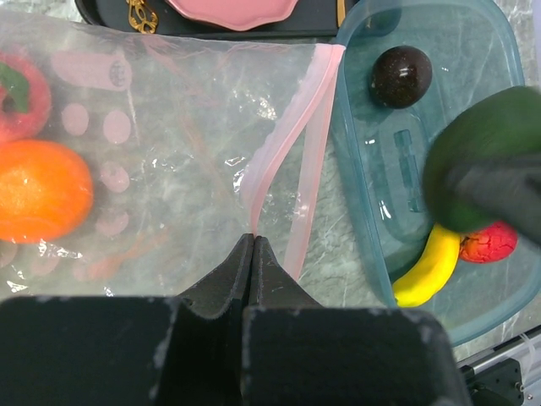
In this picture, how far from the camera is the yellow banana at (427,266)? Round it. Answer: approx. 38 centimeters
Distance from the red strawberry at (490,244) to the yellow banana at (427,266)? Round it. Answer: approx. 8 centimeters
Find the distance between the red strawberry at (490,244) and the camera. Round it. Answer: approx. 39 centimeters
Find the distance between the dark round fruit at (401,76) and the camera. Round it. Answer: approx. 34 centimeters
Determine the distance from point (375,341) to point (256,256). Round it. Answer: approx. 9 centimeters
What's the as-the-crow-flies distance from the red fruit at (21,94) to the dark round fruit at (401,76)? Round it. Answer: approx. 35 centimeters
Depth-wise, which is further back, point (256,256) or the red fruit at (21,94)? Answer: the red fruit at (21,94)
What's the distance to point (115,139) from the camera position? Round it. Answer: approx. 30 centimeters
